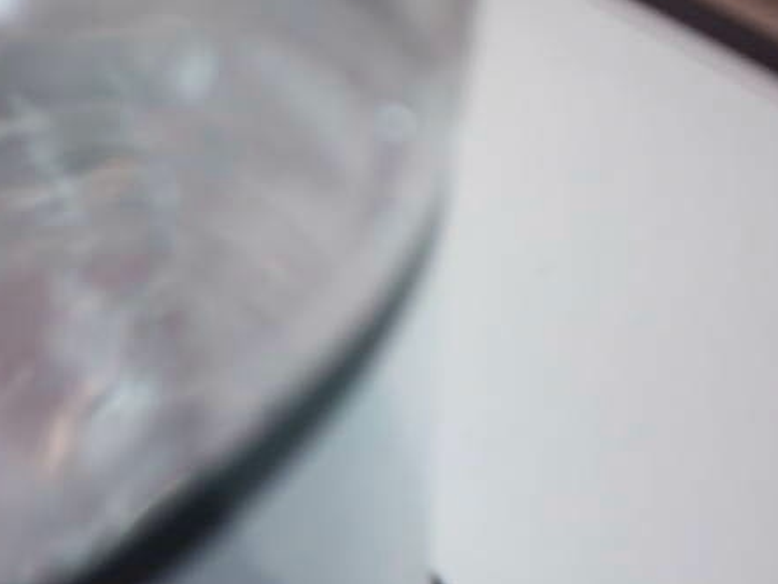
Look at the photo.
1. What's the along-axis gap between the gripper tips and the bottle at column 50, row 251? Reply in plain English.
Counting only the direction the gripper points, the bottle at column 50, row 251 is ahead of the jaw tips by 4.8 in.
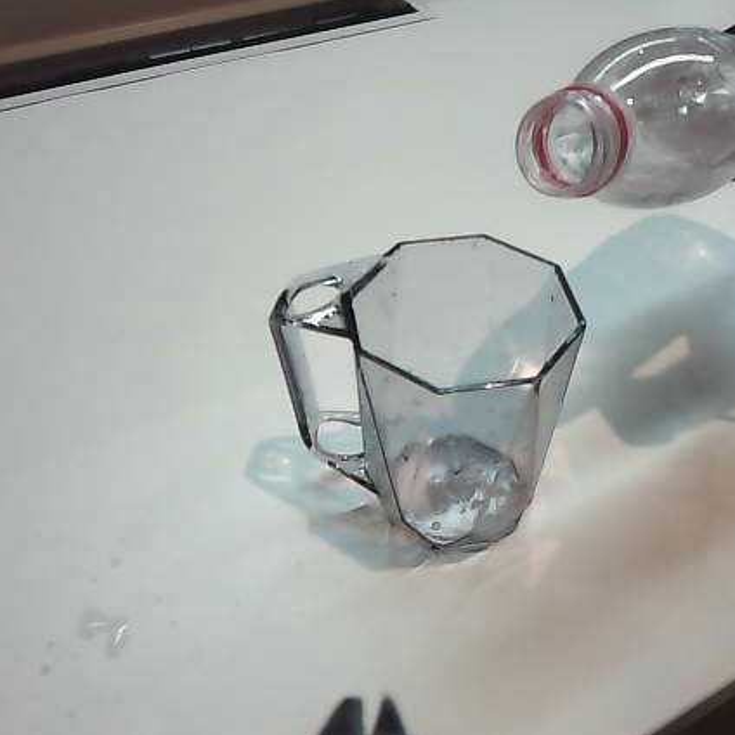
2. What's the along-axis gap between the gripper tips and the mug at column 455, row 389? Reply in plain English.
Counting only the direction the gripper points, the mug at column 455, row 389 is ahead of the jaw tips by 6.0 in.
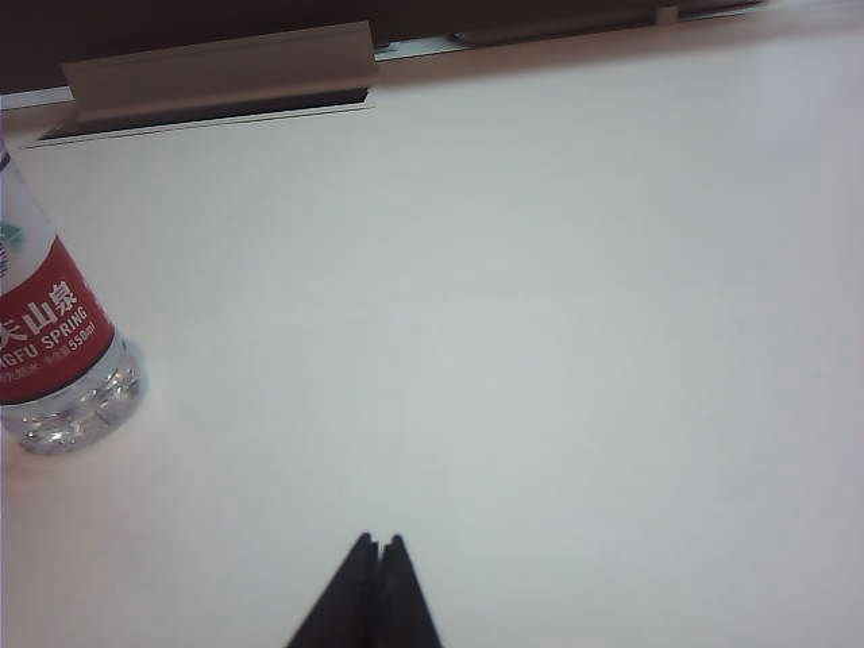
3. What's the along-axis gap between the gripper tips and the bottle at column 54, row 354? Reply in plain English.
Counting only the direction the gripper points, the bottle at column 54, row 354 is ahead of the jaw tips by 5.9 in.
